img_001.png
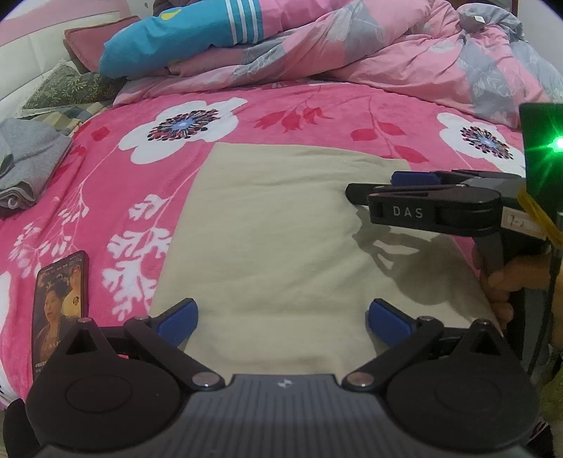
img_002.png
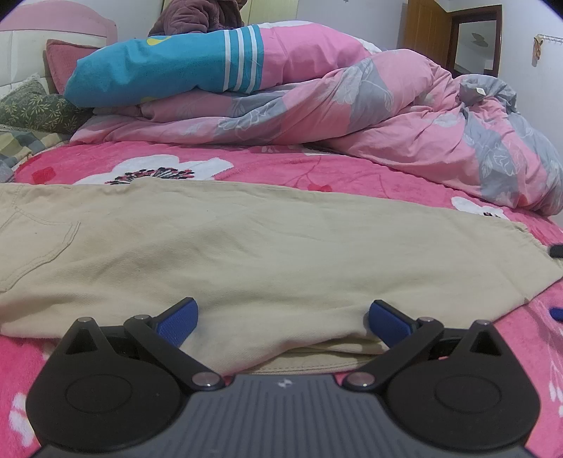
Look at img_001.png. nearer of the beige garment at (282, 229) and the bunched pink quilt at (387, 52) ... the beige garment
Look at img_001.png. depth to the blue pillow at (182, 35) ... 44 cm
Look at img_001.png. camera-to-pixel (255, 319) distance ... 15 cm
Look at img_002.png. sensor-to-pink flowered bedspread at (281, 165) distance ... 42 cm
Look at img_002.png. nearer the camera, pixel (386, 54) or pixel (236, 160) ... pixel (236, 160)
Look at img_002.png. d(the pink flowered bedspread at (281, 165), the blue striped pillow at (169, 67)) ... 29 cm
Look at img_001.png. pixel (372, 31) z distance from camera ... 47 cm
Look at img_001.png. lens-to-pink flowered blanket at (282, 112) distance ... 44 cm
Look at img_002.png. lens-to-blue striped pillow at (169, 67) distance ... 37 cm
